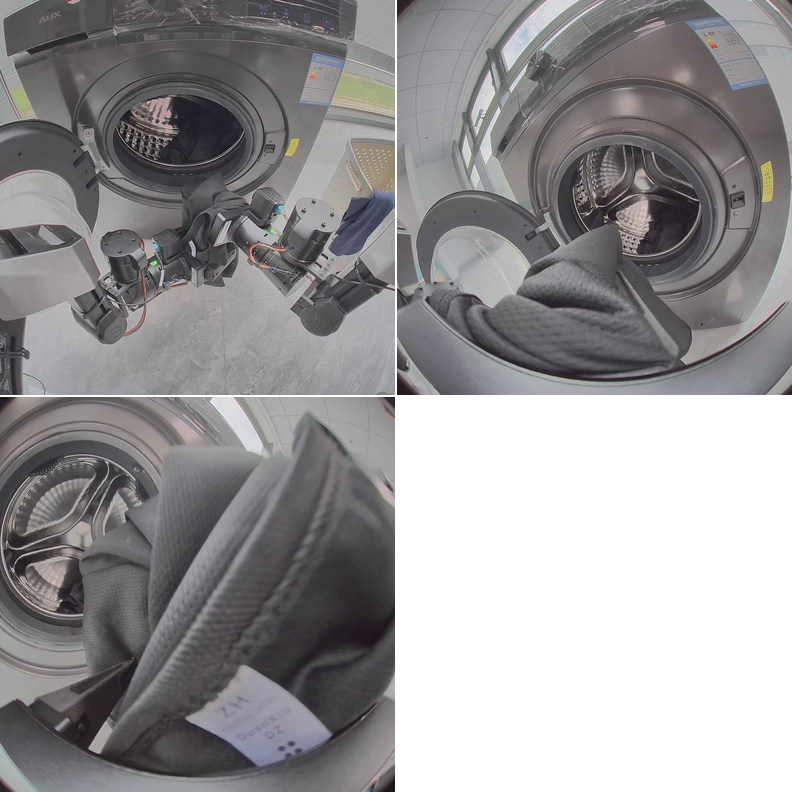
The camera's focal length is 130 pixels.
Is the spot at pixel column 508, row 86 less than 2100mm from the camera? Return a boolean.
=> true
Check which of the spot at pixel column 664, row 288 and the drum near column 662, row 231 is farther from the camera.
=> the drum near column 662, row 231
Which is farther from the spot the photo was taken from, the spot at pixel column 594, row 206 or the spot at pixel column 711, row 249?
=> the spot at pixel column 594, row 206
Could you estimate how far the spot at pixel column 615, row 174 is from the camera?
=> 515mm
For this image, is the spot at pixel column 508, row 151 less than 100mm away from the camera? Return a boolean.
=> false
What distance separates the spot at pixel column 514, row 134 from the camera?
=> 270mm
